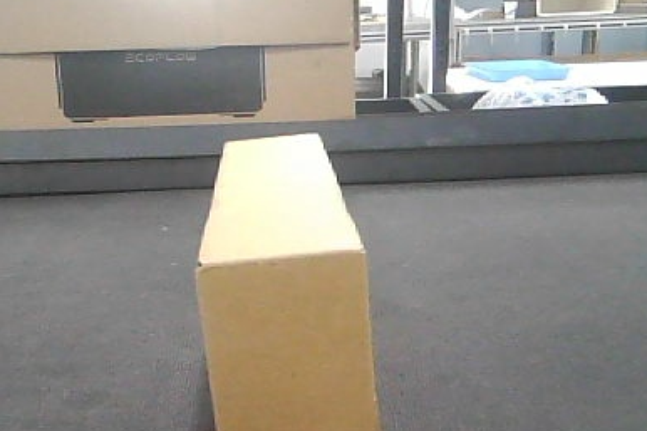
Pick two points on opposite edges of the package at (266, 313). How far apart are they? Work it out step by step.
Real span ~ 5.5 cm
Edges: (202, 322), (370, 301)
Span in pixels = sqrt((370 - 202)**2 + (322 - 301)**2) = 169 px
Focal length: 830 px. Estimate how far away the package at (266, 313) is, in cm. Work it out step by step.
Distance from the camera = focal length * real span / span in pixels = 830 * 5.5 / 169 = 27.0 cm
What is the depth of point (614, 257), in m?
0.70
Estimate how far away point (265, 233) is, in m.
0.28
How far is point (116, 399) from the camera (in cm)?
49.3
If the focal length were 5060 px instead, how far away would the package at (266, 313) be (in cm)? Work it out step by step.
Distance from the camera = focal length * real span / span in pixels = 5060 * 5.5 / 169 = 164.7 cm
